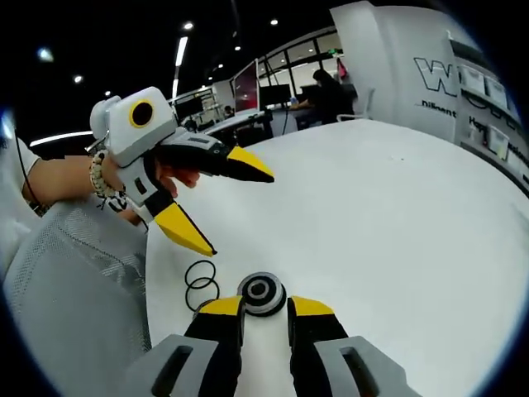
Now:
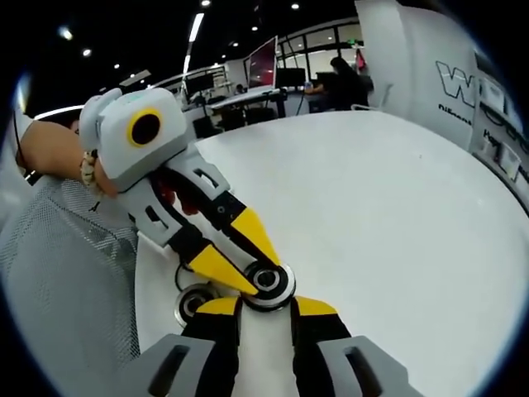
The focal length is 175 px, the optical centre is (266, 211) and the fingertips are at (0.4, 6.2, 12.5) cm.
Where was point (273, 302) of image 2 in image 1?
[265, 308]
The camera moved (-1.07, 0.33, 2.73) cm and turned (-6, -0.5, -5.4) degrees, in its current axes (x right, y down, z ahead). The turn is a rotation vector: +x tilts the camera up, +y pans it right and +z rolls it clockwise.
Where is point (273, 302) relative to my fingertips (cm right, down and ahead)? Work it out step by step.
In image 1: (265, 308)
Lens distortion: too large to triangulate
Depth ≈ 10.9 cm
Right of the camera ≈ 0.5 cm
Down from the camera ≈ 6.3 cm
Offset = (right, down, depth) − fingertips = (0.5, 6.3, 10.9) − (0.4, 6.2, 12.5) = (0.1, 0.1, -1.6) cm
Between the fingers? yes
